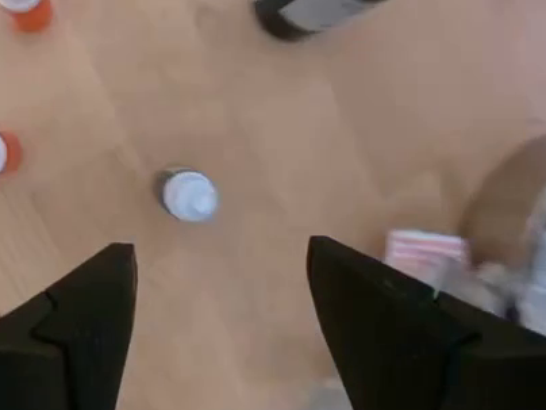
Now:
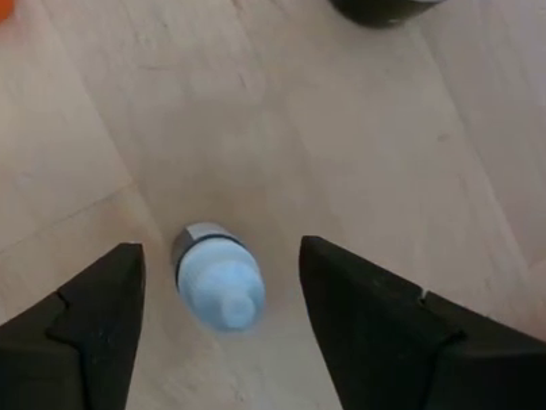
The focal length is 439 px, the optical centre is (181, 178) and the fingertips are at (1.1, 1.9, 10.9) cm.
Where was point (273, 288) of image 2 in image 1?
[223, 198]
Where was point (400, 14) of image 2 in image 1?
[299, 35]
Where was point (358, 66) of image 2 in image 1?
[274, 66]
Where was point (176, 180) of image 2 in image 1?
[157, 137]
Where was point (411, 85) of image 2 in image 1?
[307, 80]
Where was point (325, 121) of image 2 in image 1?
[252, 101]
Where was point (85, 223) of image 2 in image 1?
[98, 166]
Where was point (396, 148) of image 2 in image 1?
[296, 120]
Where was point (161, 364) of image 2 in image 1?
[151, 254]
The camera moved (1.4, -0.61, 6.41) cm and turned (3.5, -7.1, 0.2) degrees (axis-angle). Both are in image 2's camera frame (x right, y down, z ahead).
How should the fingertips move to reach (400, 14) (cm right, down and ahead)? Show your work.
Same point in image 1: (299, 35)
Lens distortion: small
Without the rotation = (299, 35) rotated by (-3.5, 7.1, -0.2) degrees = (356, 58)
Disparity in x = 356 - 400 = -44 px
Pixels from centre = 356 - 181 = 175 px
Depth = (focal length × move right - pixels from centre × move ahead) / disparity = (439 × 1.4 - 175 × 6.41) / (-44) = (614.6 - 1121.75) / (-44) = -507.15 / (-44) = 11.5 cm
Right of the camera = (x - centre x) × depth / focal length = (400 - 181) × 11.5 / 439 = 5.7 cm
Down from the camera = (y - centre y) × depth / focal length = (14 - 178) × 11.5 / 439 = -4.3 cm
Offset = (right, down, depth) - fingertips = (5.7, -4.3, 11.5) - (1.1, 1.9, 10.9) = (4.6, -6.2, 0.6) cm
Between the fingers? no
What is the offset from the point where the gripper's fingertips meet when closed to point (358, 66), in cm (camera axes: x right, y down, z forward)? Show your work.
Same point in image 1: (274, 66)
Lens distortion: small
Without the rotation = (274, 66) rotated by (-3.5, 7.1, -0.2) degrees = (331, 90)
Disparity in x = 331 - 358 = -27 px
Pixels from centre = 331 - 181 = 150 px
Depth = (focal length × move right - pixels from centre × move ahead) / disparity = (439 × 1.4 - 150 × 6.41) / (-27) = (614.6 - 961.5) / (-27) = -346.9 / (-27) = 12.8 cm
Right of the camera = (x - centre x) × depth / focal length = (358 - 181) × 12.8 / 439 = 5.2 cm
Down from the camera = (y - centre y) × depth / focal length = (66 - 178) × 12.8 / 439 = -3.3 cm
Offset = (right, down, depth) - fingertips = (5.2, -3.3, 12.8) - (1.1, 1.9, 10.9) = (4.1, -5.2, 1.9) cm
Between the fingers? no
